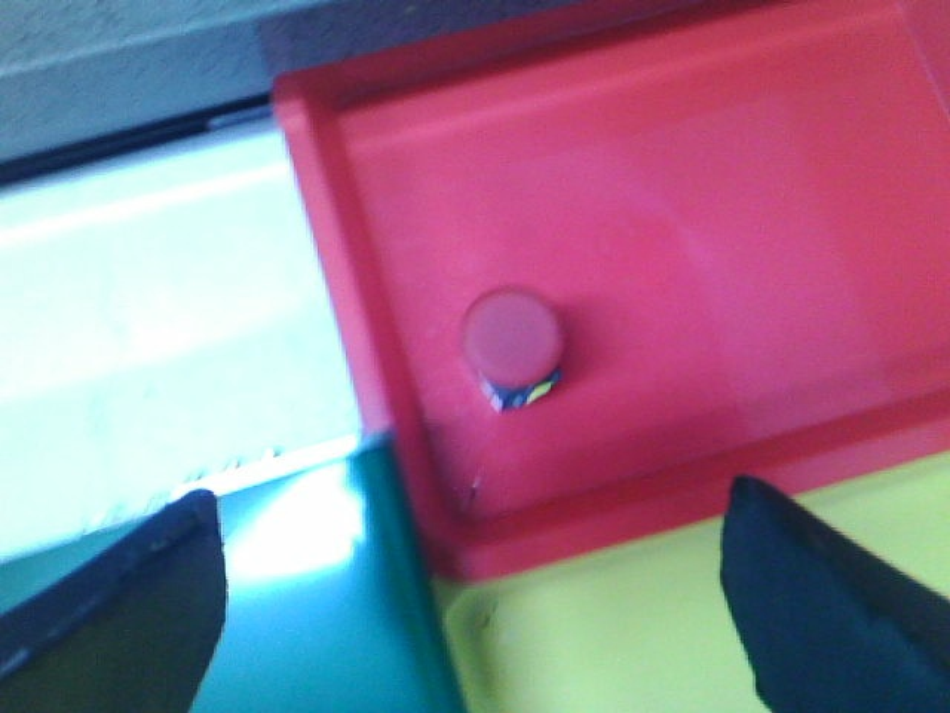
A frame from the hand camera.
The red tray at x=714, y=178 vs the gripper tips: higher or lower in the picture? higher
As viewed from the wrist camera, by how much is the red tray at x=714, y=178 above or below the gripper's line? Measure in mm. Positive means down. -19
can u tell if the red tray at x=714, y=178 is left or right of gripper right
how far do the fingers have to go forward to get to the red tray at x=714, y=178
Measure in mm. 258
